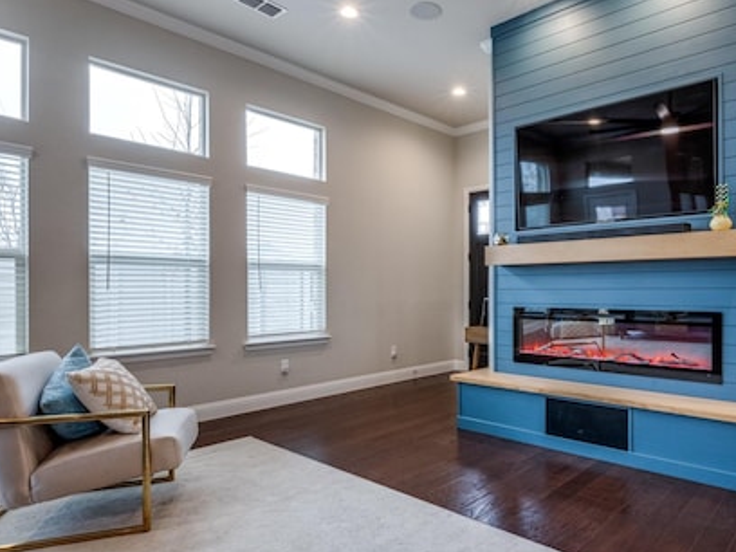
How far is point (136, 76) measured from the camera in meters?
4.44

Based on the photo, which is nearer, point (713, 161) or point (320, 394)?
point (713, 161)

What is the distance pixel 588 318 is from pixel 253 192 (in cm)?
327

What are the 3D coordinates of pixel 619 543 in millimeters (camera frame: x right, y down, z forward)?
(1136, 1211, 2048)

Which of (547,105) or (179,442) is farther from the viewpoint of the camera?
(547,105)

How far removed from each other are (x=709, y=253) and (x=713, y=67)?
1204mm

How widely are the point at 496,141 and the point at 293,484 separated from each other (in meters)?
3.04

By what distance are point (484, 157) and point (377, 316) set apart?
2547mm

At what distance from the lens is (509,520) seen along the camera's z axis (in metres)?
2.35

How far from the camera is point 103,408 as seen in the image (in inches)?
104

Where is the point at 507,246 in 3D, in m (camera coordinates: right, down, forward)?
(1.12, -0.24, 3.82)

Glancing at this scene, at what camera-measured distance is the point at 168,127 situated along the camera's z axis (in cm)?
457

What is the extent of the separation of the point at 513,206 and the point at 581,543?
8.63 ft

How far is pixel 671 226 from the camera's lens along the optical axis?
2.97m

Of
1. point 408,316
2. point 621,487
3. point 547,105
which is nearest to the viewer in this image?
point 621,487

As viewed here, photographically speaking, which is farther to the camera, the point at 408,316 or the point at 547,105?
the point at 408,316

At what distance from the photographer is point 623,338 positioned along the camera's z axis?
3.29 meters

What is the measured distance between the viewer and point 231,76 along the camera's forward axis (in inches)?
192

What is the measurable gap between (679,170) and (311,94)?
3.74 m

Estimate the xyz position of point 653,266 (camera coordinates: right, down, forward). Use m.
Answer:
(1.93, -0.07, 3.10)

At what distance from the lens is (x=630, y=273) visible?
10.6 feet

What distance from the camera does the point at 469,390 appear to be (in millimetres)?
3913

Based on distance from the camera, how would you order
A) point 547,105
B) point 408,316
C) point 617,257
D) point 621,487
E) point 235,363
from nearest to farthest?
1. point 621,487
2. point 617,257
3. point 547,105
4. point 235,363
5. point 408,316
